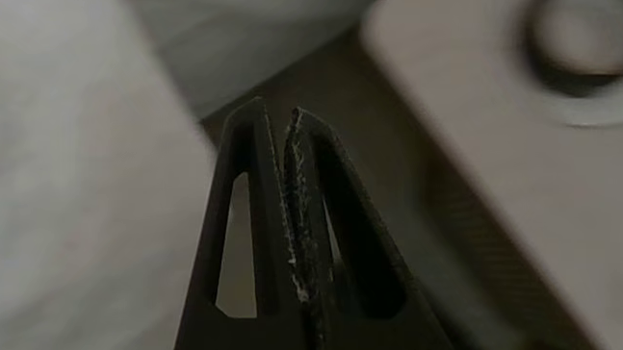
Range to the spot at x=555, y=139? 31.5 cm.
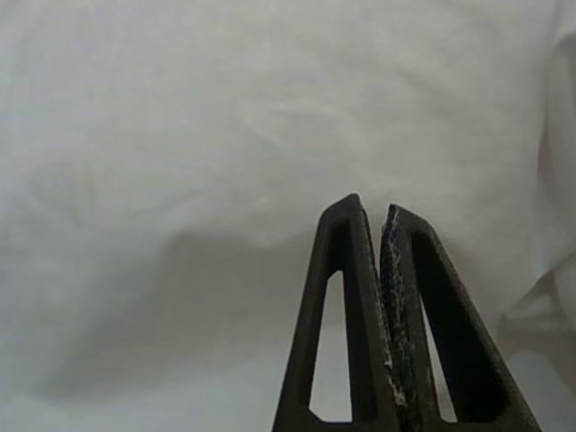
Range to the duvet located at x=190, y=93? 16.9 cm.
